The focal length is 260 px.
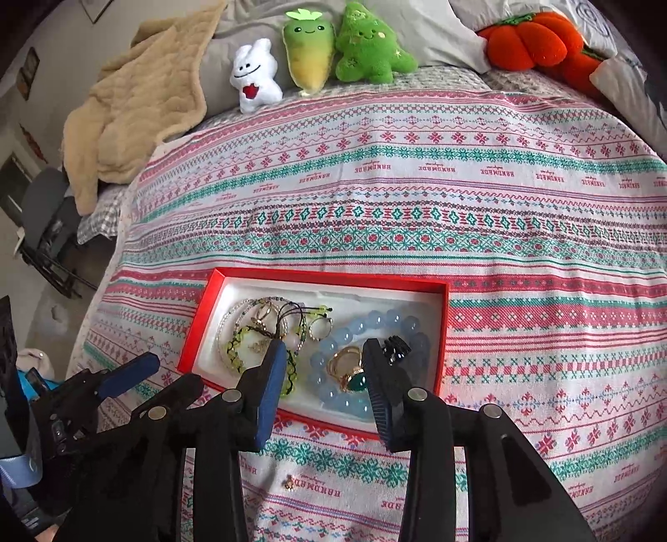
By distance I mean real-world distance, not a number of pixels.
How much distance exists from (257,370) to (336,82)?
1.910 ft

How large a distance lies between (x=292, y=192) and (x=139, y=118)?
783 millimetres

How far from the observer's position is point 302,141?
0.314 meters

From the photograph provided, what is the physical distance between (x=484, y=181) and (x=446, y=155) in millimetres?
53

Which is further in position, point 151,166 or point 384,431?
point 151,166

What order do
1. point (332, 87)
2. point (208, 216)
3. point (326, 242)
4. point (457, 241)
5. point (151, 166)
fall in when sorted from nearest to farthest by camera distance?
point (457, 241)
point (326, 242)
point (208, 216)
point (332, 87)
point (151, 166)

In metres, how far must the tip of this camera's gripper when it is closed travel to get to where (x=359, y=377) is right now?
0.026

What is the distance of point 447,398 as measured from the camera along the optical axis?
151 mm

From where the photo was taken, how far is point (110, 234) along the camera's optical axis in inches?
24.52

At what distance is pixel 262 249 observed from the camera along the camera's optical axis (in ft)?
0.850

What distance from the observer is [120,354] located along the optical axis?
246mm

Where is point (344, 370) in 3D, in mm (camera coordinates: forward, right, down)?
(144, 10, 53)

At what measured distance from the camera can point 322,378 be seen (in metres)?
0.148

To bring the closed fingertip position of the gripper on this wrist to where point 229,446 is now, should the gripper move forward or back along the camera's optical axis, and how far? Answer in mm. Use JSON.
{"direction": "back", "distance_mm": 74}

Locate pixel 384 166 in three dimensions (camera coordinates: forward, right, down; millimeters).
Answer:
(253, 63, -124)

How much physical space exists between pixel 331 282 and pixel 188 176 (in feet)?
1.304

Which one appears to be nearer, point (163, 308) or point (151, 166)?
point (163, 308)

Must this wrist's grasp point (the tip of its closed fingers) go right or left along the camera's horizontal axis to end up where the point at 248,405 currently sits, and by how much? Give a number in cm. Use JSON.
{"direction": "left", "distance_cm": 2.6}

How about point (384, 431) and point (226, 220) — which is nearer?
point (384, 431)

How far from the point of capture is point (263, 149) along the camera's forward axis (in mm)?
337

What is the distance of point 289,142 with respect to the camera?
322 millimetres

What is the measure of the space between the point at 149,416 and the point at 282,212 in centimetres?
23.3

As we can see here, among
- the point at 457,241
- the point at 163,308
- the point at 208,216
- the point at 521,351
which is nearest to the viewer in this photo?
the point at 521,351

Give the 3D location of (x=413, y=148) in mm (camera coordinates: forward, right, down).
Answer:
(254, 100, -153)

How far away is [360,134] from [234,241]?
0.200m

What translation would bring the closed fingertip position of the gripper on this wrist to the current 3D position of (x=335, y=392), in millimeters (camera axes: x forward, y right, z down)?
(13, 4, 29)

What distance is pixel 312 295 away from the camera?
179mm
